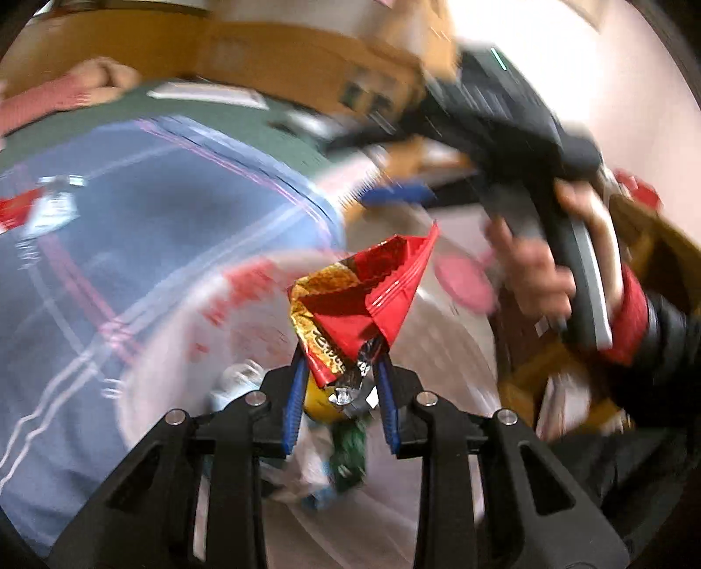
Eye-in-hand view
Say the depth of the white trash bag located at 184,342. (Unit: cm) Roughly is fine. Answer in JSON.

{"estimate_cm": 15}

From the camera, how far is pixel 204,264? (Unit: cm) Roughly is fine. Answer in JSON.

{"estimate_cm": 25}

Depth of pixel 240,326 from the viewer? (Unit: cm) Roughly is fine. Answer in JSON.

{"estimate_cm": 22}

Less than 4 cm between the lens and pixel 283,420? Answer in JSON.

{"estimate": false}

Please determine how far apart pixel 165,383 and pixel 207,173 are. (Unit: cm) Roughly is fine. Answer in JSON.

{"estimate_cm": 36}

What is the distance between the camera and pixel 207,173? (Unit: cm) Roughly is fine. Answer in JSON.

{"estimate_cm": 37}

Pixel 116,289 or pixel 285,79, which one's closer? Answer in JSON.

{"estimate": "pixel 116,289"}

Distance, pixel 204,264 to the white trash bag located at 184,342? (Unit: cm) Roughly is fine. Answer in JSON.

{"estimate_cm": 12}

